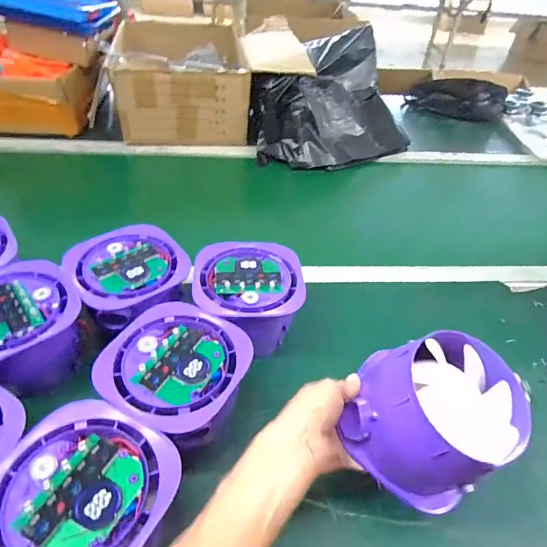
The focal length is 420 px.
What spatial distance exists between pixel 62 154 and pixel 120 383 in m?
0.733

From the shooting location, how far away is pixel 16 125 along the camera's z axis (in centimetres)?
96.6

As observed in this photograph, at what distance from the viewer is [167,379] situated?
0.414 m

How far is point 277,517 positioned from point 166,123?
0.853 m

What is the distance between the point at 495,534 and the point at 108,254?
1.888 feet

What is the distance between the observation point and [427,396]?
40.4 cm

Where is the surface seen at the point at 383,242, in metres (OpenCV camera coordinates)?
(0.327, -0.094, 1.244)

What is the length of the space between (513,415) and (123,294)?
42.6cm

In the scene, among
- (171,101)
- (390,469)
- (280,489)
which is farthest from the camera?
(171,101)

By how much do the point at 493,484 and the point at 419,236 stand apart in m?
0.823

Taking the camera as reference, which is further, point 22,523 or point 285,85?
point 285,85

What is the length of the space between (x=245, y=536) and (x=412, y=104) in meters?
1.290

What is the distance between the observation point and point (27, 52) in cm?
95.3

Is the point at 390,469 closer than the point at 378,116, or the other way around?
the point at 390,469

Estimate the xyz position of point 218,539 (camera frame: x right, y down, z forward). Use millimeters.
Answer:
(-38, 181, 284)

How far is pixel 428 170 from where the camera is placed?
3.565 feet

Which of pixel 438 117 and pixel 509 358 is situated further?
pixel 438 117

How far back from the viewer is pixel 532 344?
23.68 inches

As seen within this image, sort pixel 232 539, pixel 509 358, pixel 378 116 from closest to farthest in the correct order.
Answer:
pixel 232 539
pixel 509 358
pixel 378 116

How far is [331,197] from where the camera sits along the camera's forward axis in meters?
1.125

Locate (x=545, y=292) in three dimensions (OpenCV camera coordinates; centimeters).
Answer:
(44.3, 3.0, 67.9)

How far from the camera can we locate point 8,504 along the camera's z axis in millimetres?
324

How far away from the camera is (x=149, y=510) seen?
1.085 feet
